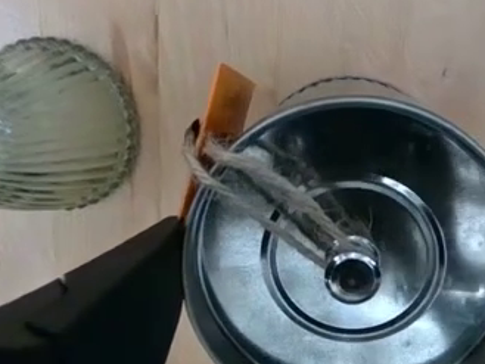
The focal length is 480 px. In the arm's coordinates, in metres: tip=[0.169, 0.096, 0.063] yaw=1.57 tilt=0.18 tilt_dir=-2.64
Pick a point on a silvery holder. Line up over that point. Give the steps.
Silvery holder: pixel (356, 258)
Going straight down, the gripper lands at: (357, 241)
Error right in the image ≈ -0.001 m
Error up in the image ≈ 0.001 m
Image right, in the arm's axes = (cos(yaw), sin(yaw)) = (cos(1.57), sin(1.57)) = (0.001, 1.000)
Image up, in the arm's axes = (-sin(yaw), cos(yaw)) = (-1.000, 0.001)
Move = error right × image right + error up × image up = -0.001 × (0.001, 1.000) + 0.001 × (-1.000, 0.001) = (-0.001, -0.001) m
New position = tip + move = (0.169, 0.096) + (-0.001, -0.001) = (0.168, 0.095) m
Distance to move = √((-0.001)² + (-0.001)²) = 0.001 m
Already lined up (within 0.02 m)? 0.001 < 0.02, so yes
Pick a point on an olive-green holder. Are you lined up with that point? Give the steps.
Olive-green holder: pixel (28, 126)
Going straight down, the gripper lands at: (357, 241)
Error right in the image ≈ -0.104 m
Error up in the image ≈ 0.020 m
Image right, in the arm's axes = (cos(yaw), sin(yaw)) = (cos(1.57), sin(1.57)) = (0.001, 1.000)
Image up, in the arm's axes = (-sin(yaw), cos(yaw)) = (-1.000, 0.001)
Move = error right × image right + error up × image up = -0.104 × (0.001, 1.000) + 0.020 × (-1.000, 0.001) = (-0.020, -0.104) m
New position = tip + move = (0.169, 0.096) + (-0.020, -0.104) = (0.149, -0.008) m
Distance to move = √((-0.020)² + (-0.104)²) = 0.106 m
Lined up (within 0.02 m)? 0.106 ≥ 0.02, so no
